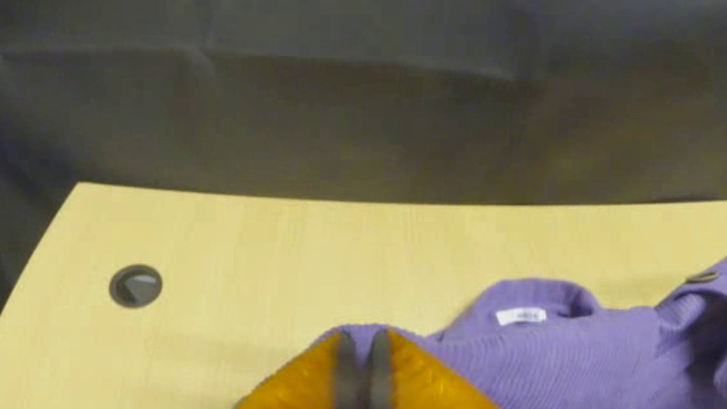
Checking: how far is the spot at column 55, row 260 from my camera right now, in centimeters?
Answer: About 38.0 cm.
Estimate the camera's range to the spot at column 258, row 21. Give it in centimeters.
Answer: 34.1 cm.
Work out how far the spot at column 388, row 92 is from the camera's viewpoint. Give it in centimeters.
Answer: About 40.1 cm.
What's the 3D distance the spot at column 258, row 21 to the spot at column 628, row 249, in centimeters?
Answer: It's about 54.5 cm.
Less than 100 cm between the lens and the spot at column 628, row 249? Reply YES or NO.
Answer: YES
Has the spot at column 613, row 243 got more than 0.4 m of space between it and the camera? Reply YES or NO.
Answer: YES
